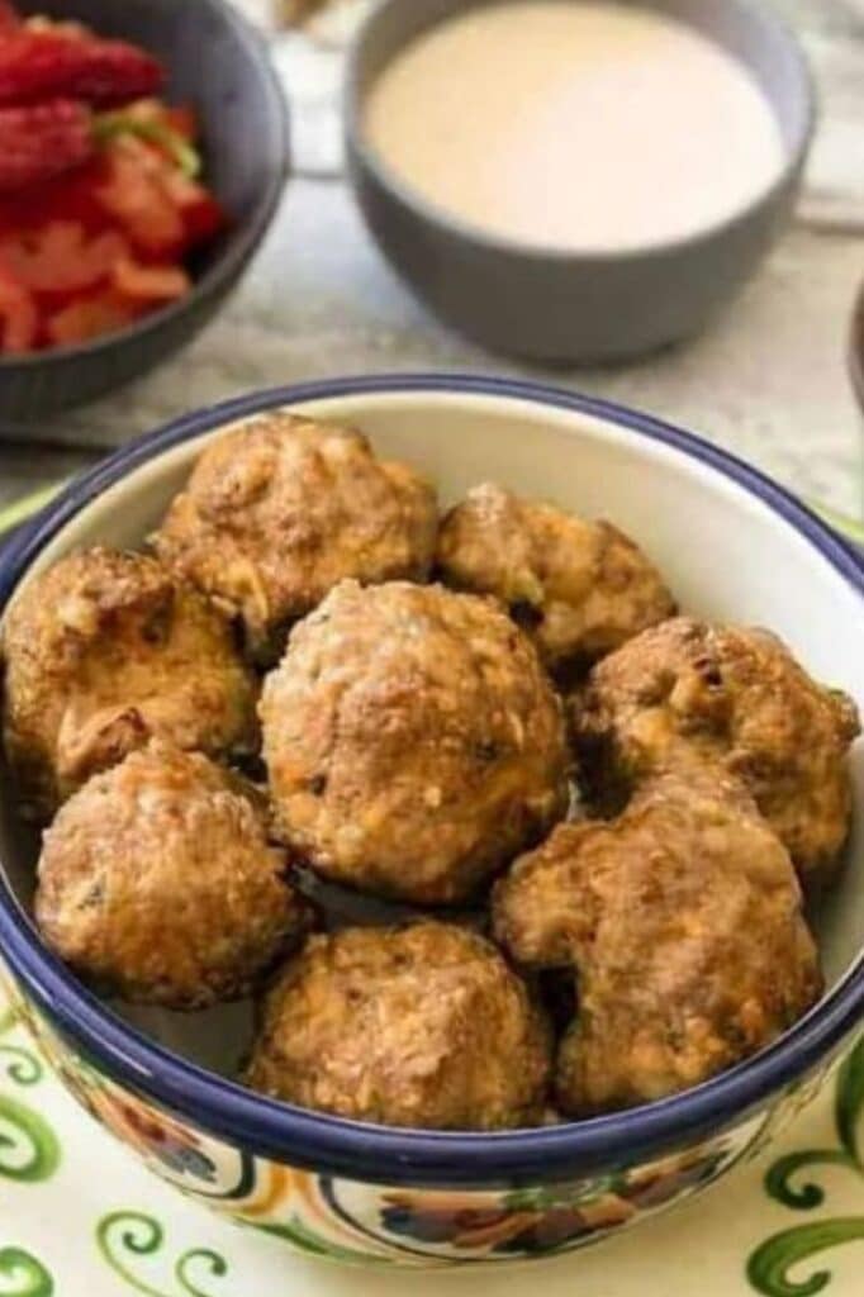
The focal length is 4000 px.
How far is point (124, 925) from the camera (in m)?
0.542
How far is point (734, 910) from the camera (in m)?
0.544
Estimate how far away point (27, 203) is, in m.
0.787
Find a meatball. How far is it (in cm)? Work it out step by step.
Location: (663, 939)
Endpoints: (622, 1105), (707, 765)
Apparent span = √((707 − 622)² + (1105 − 765)²) = 350 px
Real span ≈ 4.8 cm
Depth = focal length × real span ÷ apparent span = 4000 × 4.8 ÷ 350 = 54.9 cm
